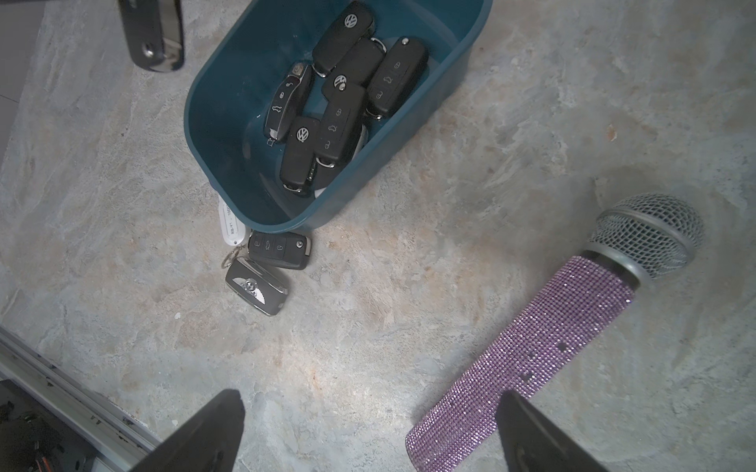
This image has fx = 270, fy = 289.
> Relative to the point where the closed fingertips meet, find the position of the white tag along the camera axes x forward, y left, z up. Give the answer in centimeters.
[19.0, 14.4, 6.6]
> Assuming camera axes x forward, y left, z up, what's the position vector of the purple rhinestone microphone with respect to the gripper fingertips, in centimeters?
[6.4, -16.7, 5.6]
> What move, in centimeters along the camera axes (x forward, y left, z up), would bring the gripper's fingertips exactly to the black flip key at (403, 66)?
[14.1, -3.1, 20.1]
